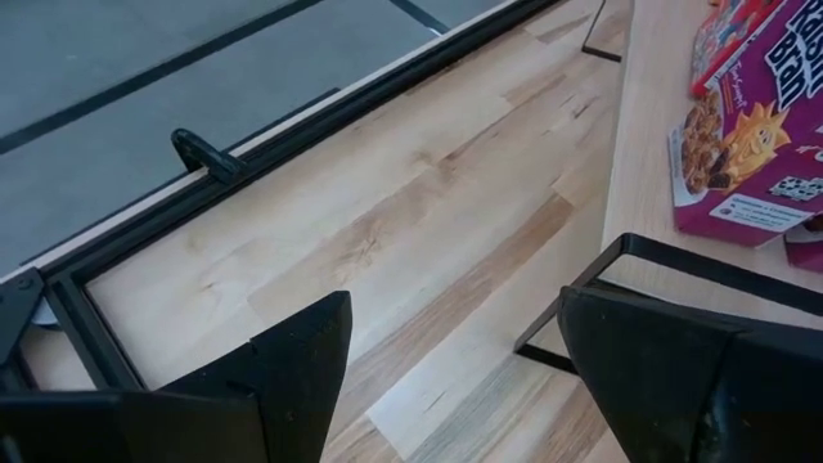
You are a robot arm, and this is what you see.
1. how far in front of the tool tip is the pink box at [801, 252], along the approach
10 centimeters
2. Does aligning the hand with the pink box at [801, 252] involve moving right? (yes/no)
Yes
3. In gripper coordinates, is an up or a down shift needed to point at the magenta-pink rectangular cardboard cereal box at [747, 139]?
Up
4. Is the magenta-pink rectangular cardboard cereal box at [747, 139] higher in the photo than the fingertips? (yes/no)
Yes
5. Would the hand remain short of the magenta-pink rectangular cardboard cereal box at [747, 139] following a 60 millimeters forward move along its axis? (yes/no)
Yes
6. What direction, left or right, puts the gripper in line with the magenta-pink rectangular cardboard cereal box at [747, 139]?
Right
